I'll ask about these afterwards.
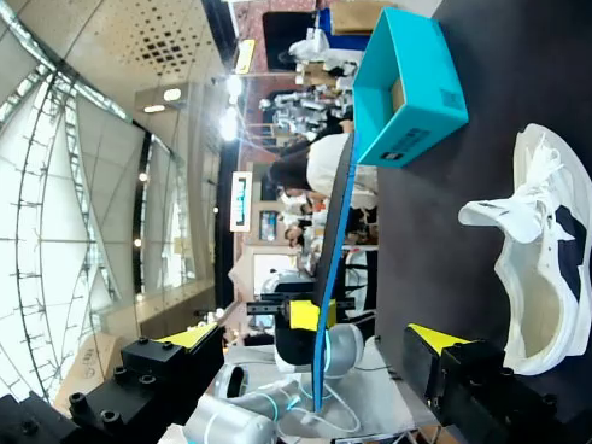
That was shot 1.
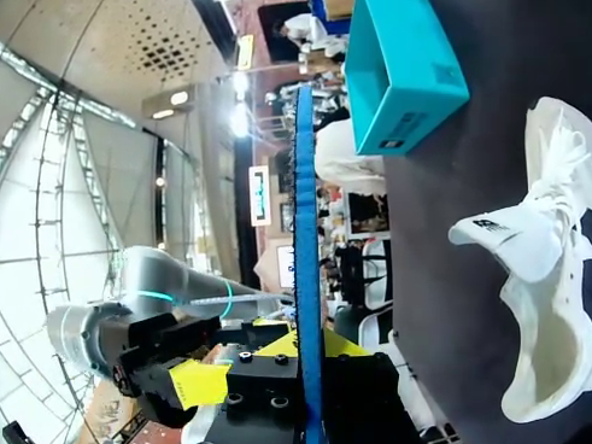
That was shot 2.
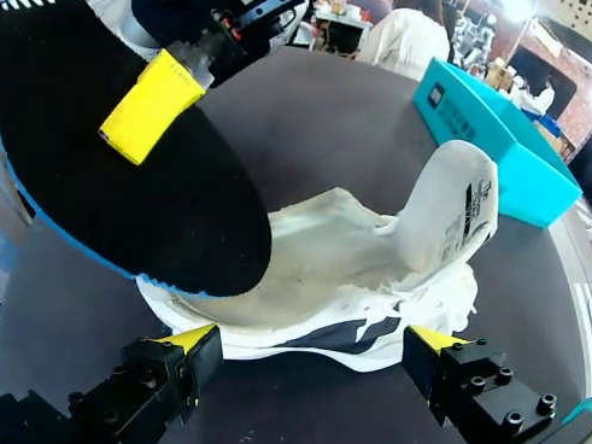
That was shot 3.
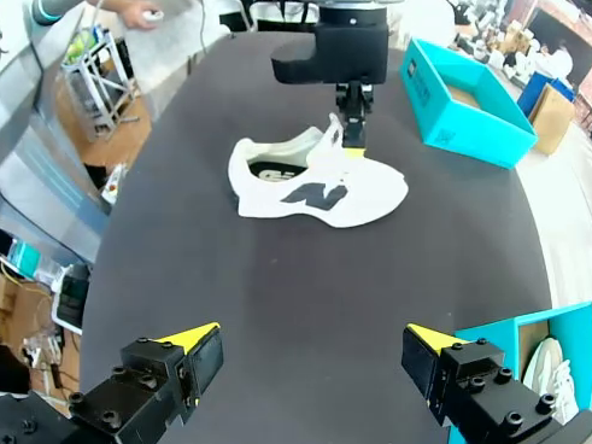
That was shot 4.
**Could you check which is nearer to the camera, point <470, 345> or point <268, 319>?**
Point <470, 345>

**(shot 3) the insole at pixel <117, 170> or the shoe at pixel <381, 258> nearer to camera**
The insole

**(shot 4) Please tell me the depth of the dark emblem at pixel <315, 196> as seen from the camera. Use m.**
0.37 meters

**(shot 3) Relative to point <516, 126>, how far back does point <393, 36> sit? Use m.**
0.35 meters

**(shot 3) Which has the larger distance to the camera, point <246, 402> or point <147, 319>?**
Point <147, 319>

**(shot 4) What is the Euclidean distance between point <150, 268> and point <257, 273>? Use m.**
0.19 meters

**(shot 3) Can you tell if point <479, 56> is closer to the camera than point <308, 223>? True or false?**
False

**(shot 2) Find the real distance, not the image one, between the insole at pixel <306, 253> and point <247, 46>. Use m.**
6.76 meters

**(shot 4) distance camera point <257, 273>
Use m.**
0.37 meters

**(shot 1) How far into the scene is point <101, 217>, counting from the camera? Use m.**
3.93 meters

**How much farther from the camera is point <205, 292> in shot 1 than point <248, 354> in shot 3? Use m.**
6.41 meters

